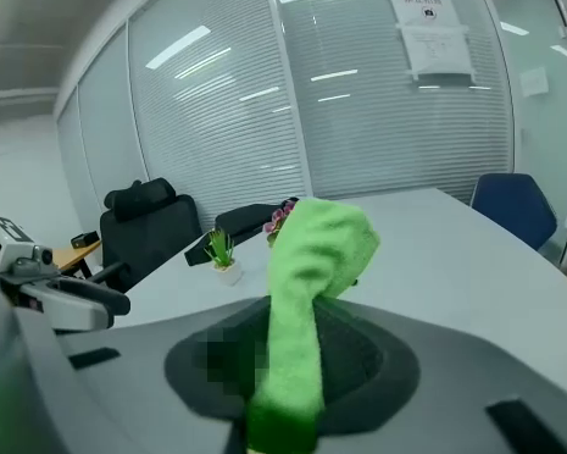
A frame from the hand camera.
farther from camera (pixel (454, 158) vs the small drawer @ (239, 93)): small drawer not found
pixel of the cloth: (301, 315)
